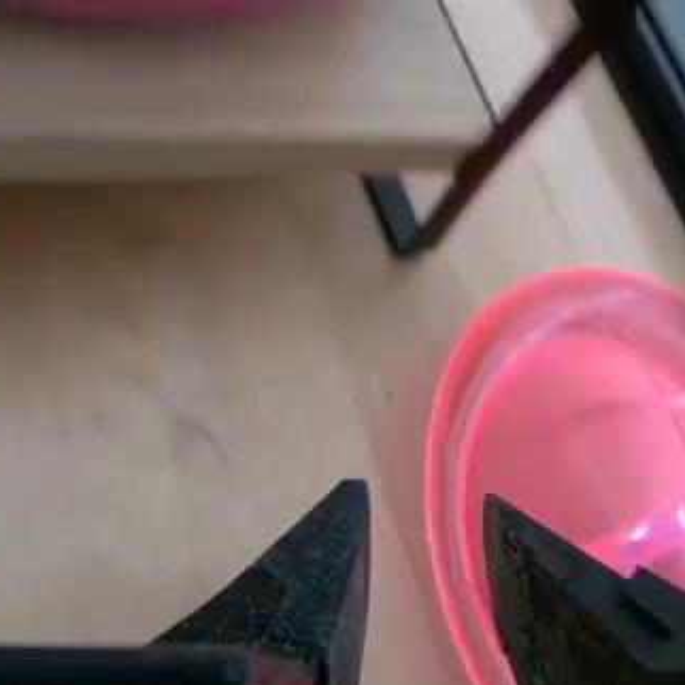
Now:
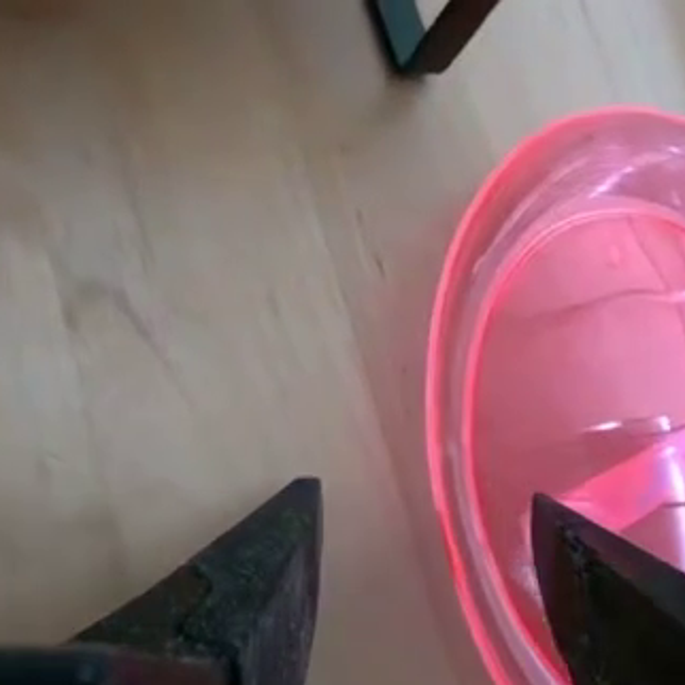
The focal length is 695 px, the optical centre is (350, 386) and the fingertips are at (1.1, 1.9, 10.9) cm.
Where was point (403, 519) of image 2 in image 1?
[417, 596]
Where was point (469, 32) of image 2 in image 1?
[450, 219]
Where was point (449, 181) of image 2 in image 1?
[440, 329]
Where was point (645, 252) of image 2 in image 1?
[610, 372]
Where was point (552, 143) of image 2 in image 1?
[520, 296]
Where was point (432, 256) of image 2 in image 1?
[428, 386]
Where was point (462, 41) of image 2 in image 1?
[445, 225]
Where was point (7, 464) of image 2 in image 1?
[131, 545]
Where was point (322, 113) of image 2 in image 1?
[342, 288]
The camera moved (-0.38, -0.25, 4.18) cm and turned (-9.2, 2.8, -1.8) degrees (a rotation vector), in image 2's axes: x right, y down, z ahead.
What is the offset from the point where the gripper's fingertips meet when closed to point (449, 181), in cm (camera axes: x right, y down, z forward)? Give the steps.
Match in image 1: (440, 329)
Lens distortion: small
With the camera's turn undone = (440, 329) rotated by (9.2, -2.8, 1.8) degrees = (411, 217)
Shift in x = 411 - 449 = -38 px
Pixels from centre = 411 - 350 = 61 px
Depth = (focal length × move right - pixels from centre × move ahead) / shift = (695 × (-0.38) - 61 × 4.18) / (-38) = (-264.1 - 254.98) / (-38) = -519.08 / (-38) = 13.7 cm
Right of the camera = (x - centre x) × depth / focal length = (449 - 350) × 13.7 / 695 = 2.0 cm
Down from the camera = (y - centre y) × depth / focal length = (181 - 386) × 13.7 / 695 = -4.0 cm
From the fingertips = (right, down, depth) - fingertips = (2.0, -4.0, 13.7) - (1.1, 1.9, 10.9) = (0.9, -5.9, 2.8) cm
Would the fingertips close on that exact spot? no
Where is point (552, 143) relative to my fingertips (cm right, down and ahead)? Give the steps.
Match in image 1: (520, 296)
Lens distortion: small
With the camera's turn undone = (520, 296) rotated by (9.2, -2.8, 1.8) degrees = (494, 186)
Shift in x = 494 - 552 = -58 px
Pixels from centre = 494 - 350 = 144 px
Depth = (focal length × move right - pixels from centre × move ahead) / shift = (695 × (-0.38) - 144 × 4.18) / (-58) = (-264.1 - 601.92) / (-58) = -866.02 / (-58) = 14.9 cm
Right of the camera = (x - centre x) × depth / focal length = (552 - 350) × 14.9 / 695 = 4.3 cm
Down from the camera = (y - centre y) × depth / focal length = (143 - 386) × 14.9 / 695 = -5.2 cm
From the fingertips = (right, down, depth) - fingertips = (4.3, -5.2, 14.9) - (1.1, 1.9, 10.9) = (3.2, -7.1, 4.0) cm
Would the fingertips close on that exact spot? no
